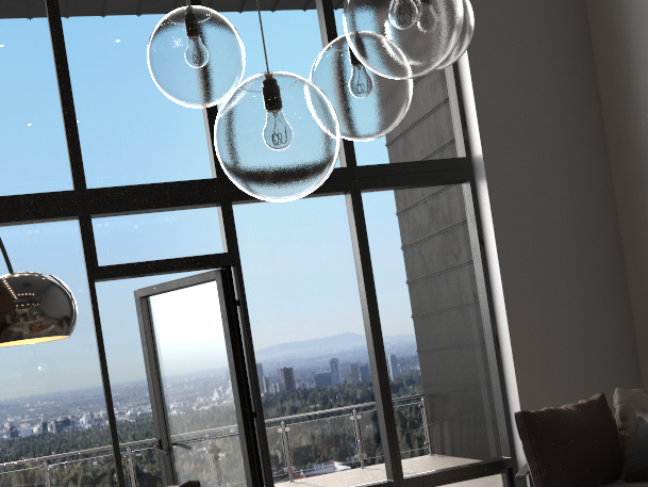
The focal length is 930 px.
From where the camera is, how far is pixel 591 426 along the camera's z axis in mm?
4915

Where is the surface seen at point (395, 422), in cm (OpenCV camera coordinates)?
(46, 116, 594)

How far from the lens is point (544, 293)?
20.4 ft

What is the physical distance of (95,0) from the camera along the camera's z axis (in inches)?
234

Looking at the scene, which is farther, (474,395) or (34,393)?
(474,395)

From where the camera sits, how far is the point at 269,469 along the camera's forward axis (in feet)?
18.6

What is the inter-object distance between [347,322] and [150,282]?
1718cm

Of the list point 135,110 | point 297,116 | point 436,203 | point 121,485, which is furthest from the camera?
point 436,203

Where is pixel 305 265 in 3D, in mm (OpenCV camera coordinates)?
(-117, 149, 6056)

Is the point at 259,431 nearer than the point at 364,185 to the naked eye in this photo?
Yes

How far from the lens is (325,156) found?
68.3 inches

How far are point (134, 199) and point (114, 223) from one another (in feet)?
0.66

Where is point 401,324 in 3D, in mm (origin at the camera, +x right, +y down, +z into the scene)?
(517, 539, 6178)

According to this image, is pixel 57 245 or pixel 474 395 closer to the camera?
pixel 57 245

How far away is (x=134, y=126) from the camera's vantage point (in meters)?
5.90

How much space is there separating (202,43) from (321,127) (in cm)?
67

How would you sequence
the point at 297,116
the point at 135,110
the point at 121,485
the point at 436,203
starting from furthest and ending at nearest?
1. the point at 436,203
2. the point at 135,110
3. the point at 121,485
4. the point at 297,116

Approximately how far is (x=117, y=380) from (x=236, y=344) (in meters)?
17.2

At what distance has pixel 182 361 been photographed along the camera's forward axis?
6.14m

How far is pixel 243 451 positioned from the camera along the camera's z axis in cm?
574

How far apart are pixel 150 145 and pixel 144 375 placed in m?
17.2

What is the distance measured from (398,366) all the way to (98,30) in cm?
282

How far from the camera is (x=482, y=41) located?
6.37m
